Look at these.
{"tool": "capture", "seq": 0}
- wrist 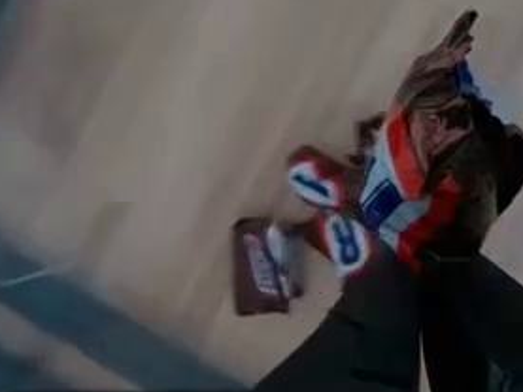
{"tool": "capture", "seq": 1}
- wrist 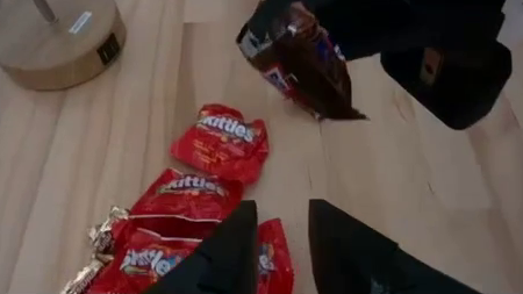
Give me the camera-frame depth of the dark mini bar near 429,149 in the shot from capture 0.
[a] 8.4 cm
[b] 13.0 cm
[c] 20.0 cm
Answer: [a]
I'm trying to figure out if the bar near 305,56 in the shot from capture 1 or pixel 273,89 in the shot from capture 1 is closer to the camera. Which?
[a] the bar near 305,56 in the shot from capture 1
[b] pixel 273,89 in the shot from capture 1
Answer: [a]
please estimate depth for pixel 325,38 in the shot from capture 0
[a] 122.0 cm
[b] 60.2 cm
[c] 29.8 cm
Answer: [c]
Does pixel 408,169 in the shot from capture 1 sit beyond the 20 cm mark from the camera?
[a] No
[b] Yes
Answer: [b]
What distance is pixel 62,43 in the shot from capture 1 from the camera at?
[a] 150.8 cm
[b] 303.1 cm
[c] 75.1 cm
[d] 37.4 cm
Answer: [d]
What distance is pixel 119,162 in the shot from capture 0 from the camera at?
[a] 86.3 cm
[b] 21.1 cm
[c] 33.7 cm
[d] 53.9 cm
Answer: [c]
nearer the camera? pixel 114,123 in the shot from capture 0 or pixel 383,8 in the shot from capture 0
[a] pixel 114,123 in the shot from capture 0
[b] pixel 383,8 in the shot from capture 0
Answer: [b]
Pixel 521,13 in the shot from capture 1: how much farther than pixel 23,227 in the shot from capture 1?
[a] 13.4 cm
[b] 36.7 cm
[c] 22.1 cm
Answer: [a]
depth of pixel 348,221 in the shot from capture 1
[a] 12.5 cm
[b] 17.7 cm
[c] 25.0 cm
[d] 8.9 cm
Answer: [d]
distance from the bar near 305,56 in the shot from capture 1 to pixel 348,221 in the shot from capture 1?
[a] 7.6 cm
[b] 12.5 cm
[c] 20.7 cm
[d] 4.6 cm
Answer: [d]
